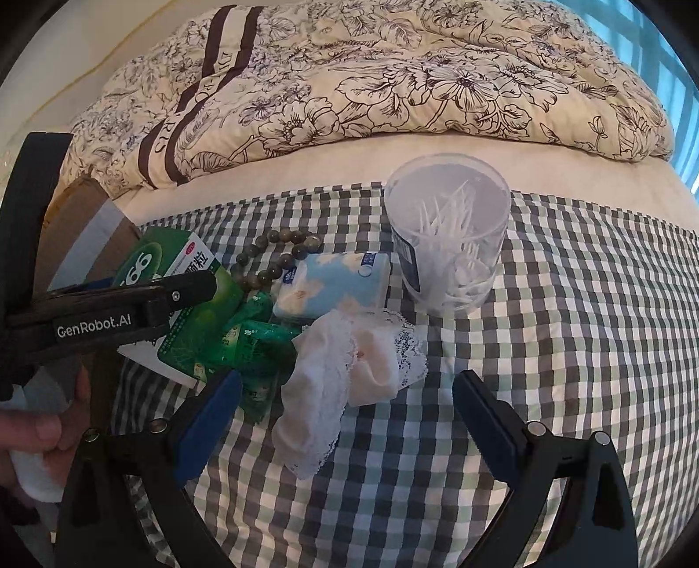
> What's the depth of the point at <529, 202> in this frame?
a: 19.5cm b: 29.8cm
a: 19.5cm
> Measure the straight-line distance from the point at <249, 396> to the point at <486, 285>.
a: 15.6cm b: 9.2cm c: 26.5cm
a: 15.6cm
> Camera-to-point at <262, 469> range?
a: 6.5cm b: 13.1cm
b: 13.1cm
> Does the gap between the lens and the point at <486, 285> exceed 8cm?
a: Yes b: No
a: Yes
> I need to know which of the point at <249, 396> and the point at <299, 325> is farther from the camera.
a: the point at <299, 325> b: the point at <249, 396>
a: the point at <299, 325>
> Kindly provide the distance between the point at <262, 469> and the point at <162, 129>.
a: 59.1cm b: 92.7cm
a: 59.1cm
